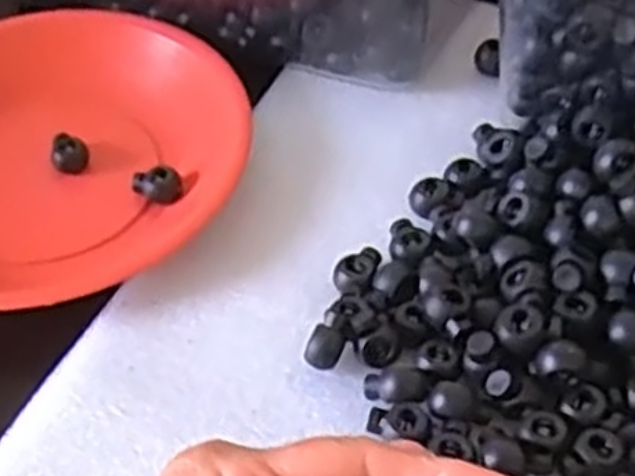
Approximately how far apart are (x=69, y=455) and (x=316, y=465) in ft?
0.38

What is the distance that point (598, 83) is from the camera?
0.42 meters

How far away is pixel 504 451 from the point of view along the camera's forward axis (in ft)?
1.09

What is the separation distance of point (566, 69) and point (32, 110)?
250mm

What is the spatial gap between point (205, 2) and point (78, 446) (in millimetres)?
243

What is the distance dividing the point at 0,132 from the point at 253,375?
202 millimetres

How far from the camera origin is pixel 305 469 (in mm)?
271

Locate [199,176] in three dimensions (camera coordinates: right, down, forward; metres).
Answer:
(-0.054, -0.028, 0.444)

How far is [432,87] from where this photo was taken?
485 millimetres

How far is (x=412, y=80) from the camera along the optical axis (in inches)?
18.95

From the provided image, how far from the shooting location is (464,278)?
0.39m

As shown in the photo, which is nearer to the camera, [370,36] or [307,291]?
[307,291]

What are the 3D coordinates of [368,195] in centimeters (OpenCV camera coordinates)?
(2.2, -1.8, 44.1)

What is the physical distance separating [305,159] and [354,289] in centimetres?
9.1

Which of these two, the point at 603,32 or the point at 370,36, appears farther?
the point at 370,36

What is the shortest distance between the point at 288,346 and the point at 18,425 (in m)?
0.11

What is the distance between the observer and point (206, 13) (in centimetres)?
49.3

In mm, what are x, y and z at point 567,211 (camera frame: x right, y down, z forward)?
(95, -9, 388)

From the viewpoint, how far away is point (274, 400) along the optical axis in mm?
363

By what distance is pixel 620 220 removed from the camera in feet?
1.25
